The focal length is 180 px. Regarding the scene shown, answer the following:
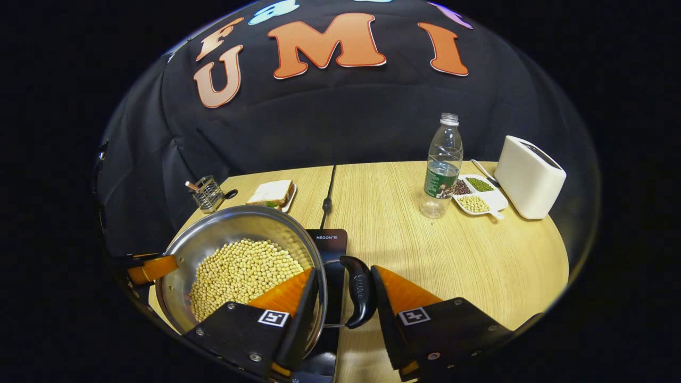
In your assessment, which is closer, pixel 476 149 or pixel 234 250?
pixel 234 250

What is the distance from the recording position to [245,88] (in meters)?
0.444

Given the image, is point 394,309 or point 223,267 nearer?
point 394,309

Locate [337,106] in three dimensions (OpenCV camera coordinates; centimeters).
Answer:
(-1.2, -34.9, 51.3)

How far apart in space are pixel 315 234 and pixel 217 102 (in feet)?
2.354

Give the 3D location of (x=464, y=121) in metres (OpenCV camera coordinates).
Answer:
(0.485, -0.333, 0.477)

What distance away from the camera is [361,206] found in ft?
1.356

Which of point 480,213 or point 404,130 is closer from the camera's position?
point 480,213

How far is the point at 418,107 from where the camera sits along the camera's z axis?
1.588ft

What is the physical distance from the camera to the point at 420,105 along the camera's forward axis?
47.6cm

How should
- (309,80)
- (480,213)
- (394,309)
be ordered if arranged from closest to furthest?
1. (394,309)
2. (480,213)
3. (309,80)

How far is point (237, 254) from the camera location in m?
0.219

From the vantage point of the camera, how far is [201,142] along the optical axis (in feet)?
1.899

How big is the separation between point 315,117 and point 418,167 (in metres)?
0.409

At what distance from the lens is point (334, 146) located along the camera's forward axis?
0.618 meters

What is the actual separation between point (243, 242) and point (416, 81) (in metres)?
0.704

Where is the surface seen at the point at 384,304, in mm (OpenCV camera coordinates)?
(27, 75, 82)

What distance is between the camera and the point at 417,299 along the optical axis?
0.078 m

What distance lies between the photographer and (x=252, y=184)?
0.588 metres

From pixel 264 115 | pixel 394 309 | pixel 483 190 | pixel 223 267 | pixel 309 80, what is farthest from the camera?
pixel 264 115

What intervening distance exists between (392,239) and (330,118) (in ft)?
1.602

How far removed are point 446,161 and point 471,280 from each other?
0.241 m

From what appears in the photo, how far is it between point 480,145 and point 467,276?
2.134 feet
